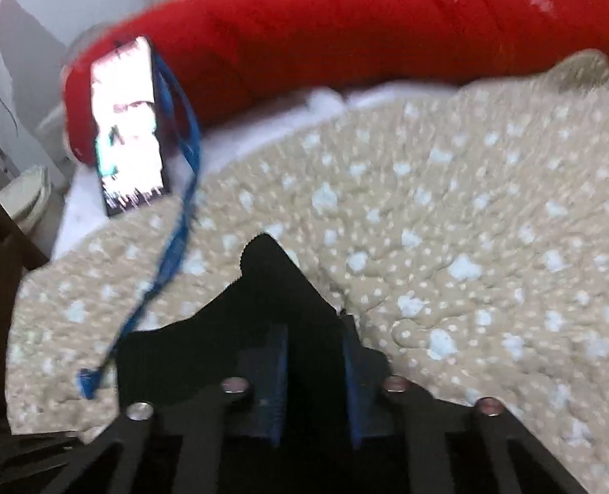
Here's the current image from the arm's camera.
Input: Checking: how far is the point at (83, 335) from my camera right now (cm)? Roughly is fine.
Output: 16cm
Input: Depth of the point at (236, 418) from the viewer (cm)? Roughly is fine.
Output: 7cm
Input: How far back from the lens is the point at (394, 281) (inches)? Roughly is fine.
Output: 6in
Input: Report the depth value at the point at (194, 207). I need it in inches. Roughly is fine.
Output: 9in
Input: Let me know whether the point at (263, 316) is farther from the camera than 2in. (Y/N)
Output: Y
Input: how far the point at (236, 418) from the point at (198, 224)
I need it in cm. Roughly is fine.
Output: 16cm
